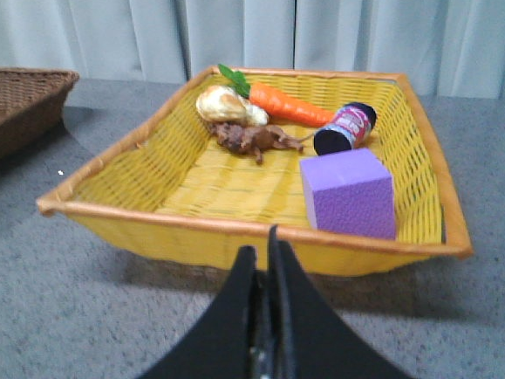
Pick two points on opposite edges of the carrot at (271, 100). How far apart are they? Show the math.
Actual size: about 3.5 cm
Edges: (266, 112), (277, 89)
Apparent size = sqrt((277 - 266)^2 + (112 - 89)^2) = 25 px
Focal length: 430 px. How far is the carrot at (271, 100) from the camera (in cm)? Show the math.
Depth = focal length * actual size / apparent size = 430 * 3.5 / 25 = 60.2 cm
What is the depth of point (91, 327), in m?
0.31
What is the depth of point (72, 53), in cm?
80.9
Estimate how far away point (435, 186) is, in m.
0.34
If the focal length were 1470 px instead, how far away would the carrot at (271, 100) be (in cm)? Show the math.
Depth = focal length * actual size / apparent size = 1470 * 3.5 / 25 = 205.8 cm
